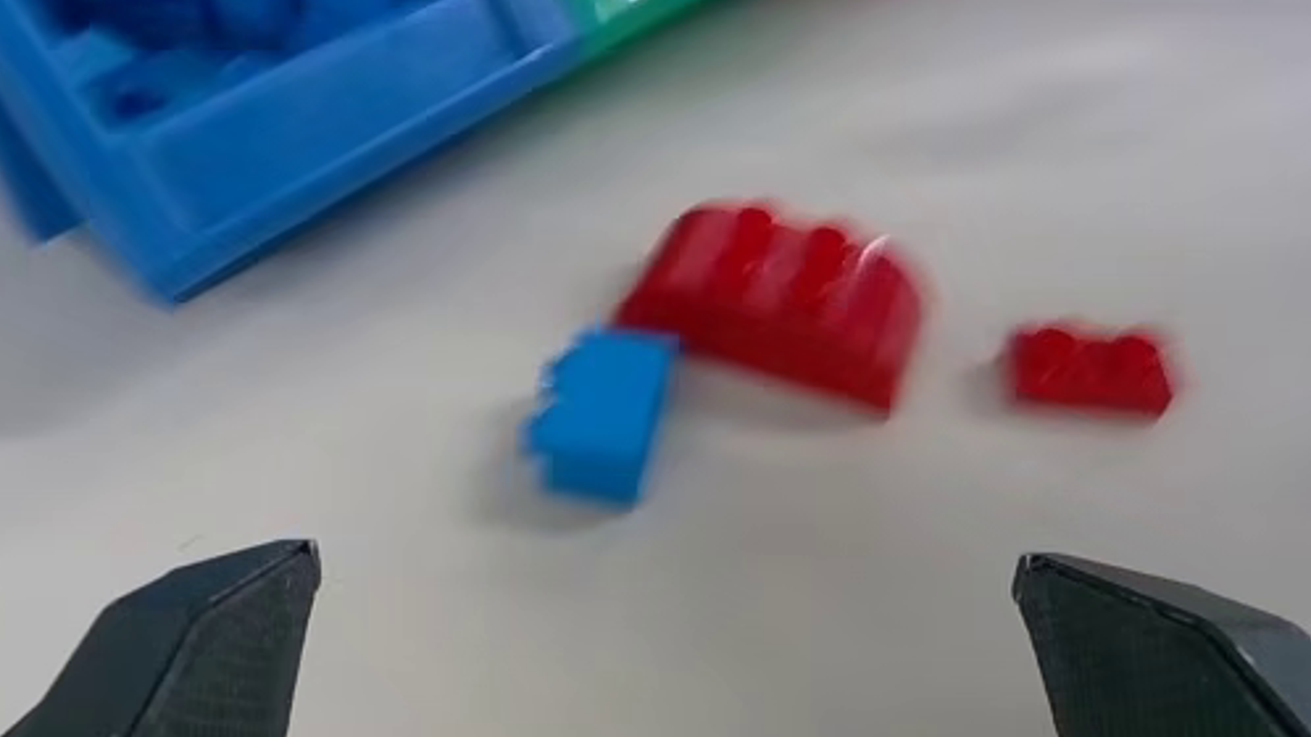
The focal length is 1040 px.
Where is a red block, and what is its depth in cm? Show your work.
Position in the image: (814, 309)
Endpoints: (653, 256), (917, 337)
Size in pixels = √((917 - 653)² + (337 - 256)²) = 276 px
Actual size ≈ 5.8 cm
Distance from the camera = focal length · actual size / size in pixels = 1040 · 5.8 / 276 = 21.9 cm
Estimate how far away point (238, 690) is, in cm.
8.0
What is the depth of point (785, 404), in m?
0.218
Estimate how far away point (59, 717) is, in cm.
6.5
